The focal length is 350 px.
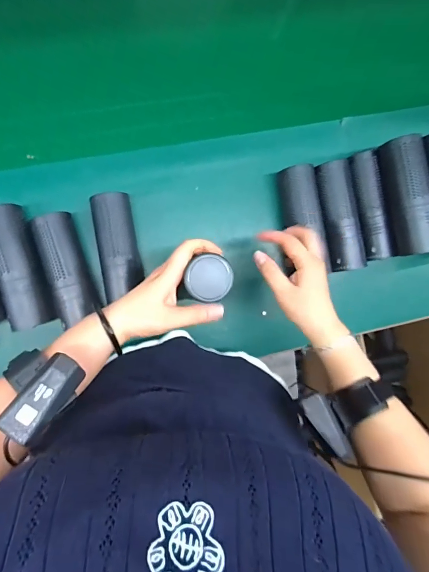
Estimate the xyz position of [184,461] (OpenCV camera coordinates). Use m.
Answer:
(-0.017, 0.098, 0.197)

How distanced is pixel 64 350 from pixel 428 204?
0.49 meters

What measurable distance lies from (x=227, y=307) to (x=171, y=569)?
40.3 cm

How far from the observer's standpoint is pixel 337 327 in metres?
0.40

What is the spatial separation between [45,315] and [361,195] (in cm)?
48.5

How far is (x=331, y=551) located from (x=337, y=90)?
0.67 metres

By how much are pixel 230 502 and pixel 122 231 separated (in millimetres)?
370

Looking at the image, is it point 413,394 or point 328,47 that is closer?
point 328,47

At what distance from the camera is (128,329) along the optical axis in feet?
1.16

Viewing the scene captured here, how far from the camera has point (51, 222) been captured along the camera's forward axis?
45.3 cm

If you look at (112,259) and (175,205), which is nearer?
(112,259)

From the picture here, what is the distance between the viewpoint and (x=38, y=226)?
1.488ft

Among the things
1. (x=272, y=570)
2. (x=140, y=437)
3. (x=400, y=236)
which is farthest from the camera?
(x=400, y=236)

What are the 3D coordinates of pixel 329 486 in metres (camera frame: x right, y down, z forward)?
(0.064, 0.112, 0.200)

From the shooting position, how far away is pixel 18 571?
144mm

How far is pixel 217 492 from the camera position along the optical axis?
18.4 centimetres

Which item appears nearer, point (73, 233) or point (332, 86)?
point (73, 233)

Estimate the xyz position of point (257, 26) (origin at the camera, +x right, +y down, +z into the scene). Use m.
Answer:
(0.074, -0.455, 0.609)

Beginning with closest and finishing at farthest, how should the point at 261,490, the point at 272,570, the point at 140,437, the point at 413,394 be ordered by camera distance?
1. the point at 272,570
2. the point at 261,490
3. the point at 140,437
4. the point at 413,394

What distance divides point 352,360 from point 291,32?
1.849 feet

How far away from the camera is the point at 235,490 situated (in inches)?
7.35

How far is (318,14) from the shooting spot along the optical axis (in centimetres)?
58.3

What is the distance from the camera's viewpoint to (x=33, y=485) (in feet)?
0.57
